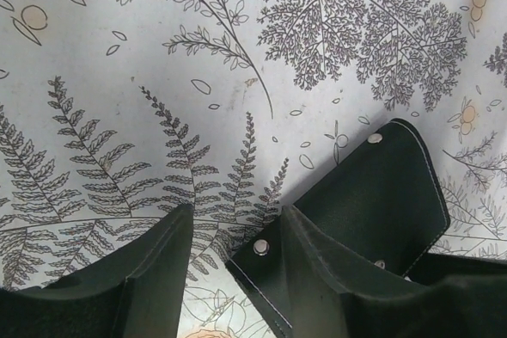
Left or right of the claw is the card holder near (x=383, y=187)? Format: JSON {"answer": "right"}
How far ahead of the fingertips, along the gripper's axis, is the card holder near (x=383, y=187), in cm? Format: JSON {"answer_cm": 1.9}
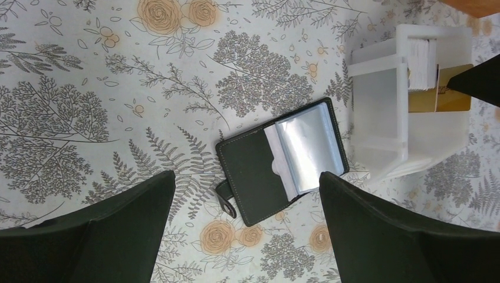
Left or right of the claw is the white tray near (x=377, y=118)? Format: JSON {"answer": "right"}
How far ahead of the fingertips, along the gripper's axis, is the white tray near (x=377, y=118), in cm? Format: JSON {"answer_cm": 13.0}
